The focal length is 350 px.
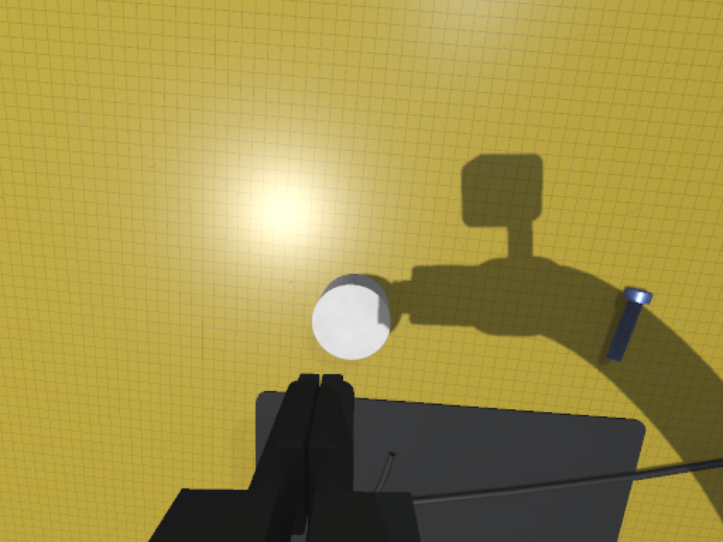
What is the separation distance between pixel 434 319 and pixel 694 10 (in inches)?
9.94

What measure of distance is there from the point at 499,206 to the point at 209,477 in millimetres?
323

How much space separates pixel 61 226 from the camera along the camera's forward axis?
0.259 m

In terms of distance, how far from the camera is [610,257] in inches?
9.84

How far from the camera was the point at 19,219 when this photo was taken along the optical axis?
0.850 feet

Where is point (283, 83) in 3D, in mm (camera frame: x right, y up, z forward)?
(-53, 125, 236)

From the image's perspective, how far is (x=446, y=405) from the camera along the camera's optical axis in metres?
0.273

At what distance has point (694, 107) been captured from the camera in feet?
0.757

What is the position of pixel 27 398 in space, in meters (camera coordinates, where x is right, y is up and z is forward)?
(-0.280, -0.107, 0.287)

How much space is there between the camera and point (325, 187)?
0.247 m

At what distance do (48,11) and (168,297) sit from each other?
0.204 metres

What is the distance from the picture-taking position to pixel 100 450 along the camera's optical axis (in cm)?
29.4

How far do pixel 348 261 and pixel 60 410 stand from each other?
0.275 meters

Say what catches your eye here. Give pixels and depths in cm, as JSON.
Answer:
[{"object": "bolt", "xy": [627, 322], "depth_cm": 24.7}, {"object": "cylinder", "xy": [352, 318], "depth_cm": 22.6}]

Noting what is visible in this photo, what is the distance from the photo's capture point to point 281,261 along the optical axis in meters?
0.258
